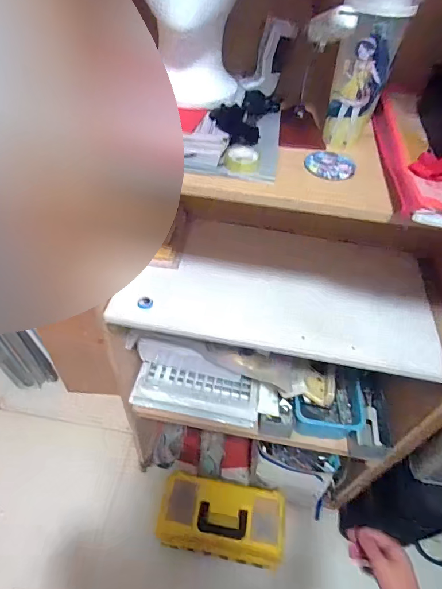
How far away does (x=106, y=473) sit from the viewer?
1.322m

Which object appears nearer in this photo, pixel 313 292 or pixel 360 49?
pixel 360 49

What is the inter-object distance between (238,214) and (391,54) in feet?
1.486

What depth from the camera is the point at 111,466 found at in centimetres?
133.9

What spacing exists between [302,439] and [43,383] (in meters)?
1.110

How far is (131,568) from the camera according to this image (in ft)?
3.927

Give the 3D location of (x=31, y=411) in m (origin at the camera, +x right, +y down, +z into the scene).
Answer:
(-0.754, 0.468, 1.491)

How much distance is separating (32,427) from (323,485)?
109.1 centimetres

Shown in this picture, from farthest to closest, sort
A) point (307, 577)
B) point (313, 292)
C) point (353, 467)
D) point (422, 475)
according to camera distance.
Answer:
1. point (307, 577)
2. point (353, 467)
3. point (422, 475)
4. point (313, 292)

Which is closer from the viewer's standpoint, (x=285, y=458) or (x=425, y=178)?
(x=425, y=178)

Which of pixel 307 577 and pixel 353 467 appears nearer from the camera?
pixel 353 467

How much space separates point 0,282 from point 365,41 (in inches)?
56.13

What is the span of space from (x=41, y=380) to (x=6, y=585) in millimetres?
679

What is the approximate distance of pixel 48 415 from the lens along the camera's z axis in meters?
1.496

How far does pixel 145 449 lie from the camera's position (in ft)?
4.434

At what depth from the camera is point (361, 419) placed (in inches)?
37.50

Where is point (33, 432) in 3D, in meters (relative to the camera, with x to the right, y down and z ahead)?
(-0.720, 0.529, 1.432)

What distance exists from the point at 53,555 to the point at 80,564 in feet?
0.306

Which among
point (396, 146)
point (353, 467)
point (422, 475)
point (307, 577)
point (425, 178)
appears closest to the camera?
point (425, 178)

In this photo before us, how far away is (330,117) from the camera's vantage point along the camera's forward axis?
55.5 cm

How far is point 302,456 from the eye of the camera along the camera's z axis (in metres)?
1.184

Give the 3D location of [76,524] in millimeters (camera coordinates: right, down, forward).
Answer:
(-479, 765, 1242)

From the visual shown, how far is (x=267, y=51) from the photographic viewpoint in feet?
2.021
